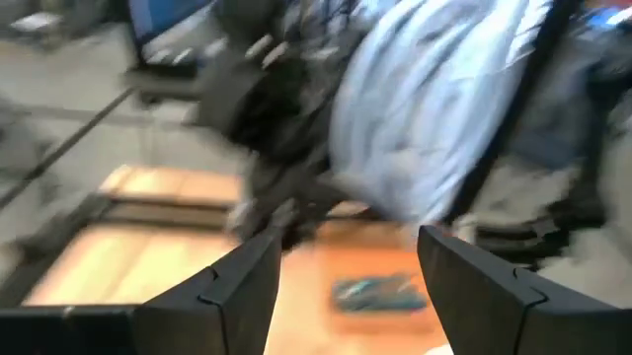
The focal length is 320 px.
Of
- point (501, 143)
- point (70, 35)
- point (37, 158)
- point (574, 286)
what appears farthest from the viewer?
point (70, 35)

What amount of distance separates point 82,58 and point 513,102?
4.33 m

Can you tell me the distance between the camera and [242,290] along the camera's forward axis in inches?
2.73

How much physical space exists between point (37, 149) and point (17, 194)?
0.929 ft

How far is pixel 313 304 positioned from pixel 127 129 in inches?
99.91

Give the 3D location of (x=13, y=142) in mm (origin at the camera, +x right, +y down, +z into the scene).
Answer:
(-1736, -219, 1801)

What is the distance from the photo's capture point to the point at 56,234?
0.59 meters

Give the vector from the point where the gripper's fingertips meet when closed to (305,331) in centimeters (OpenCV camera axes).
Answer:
(-3.1, 22.7, 40.9)

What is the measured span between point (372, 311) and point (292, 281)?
0.15 metres

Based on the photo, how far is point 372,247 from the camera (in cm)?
66.0

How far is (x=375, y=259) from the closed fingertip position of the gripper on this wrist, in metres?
0.57

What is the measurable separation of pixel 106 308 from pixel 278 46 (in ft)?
0.83

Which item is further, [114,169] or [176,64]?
[114,169]

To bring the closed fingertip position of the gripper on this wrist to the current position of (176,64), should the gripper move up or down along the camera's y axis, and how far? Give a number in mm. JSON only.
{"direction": "up", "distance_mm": 330}

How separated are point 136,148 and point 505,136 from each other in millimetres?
2448

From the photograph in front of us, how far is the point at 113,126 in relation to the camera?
2.51 m

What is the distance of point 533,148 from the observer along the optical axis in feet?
7.13

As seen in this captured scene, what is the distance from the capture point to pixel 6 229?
1.64 meters

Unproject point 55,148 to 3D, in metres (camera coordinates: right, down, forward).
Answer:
(-1.827, -0.227, 2.198)

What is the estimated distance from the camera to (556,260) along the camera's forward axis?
699mm

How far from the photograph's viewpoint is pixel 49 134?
7.637 feet

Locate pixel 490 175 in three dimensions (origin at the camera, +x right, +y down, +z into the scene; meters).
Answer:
(0.293, -0.010, 0.542)

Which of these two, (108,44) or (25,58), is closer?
(25,58)

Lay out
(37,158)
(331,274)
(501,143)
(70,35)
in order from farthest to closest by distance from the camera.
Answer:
1. (70,35)
2. (37,158)
3. (331,274)
4. (501,143)

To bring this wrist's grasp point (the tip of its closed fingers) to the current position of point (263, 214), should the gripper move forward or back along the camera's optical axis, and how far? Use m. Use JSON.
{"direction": "forward", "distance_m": 0.145}

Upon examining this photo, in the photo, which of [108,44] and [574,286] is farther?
[108,44]

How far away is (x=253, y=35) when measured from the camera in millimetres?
253
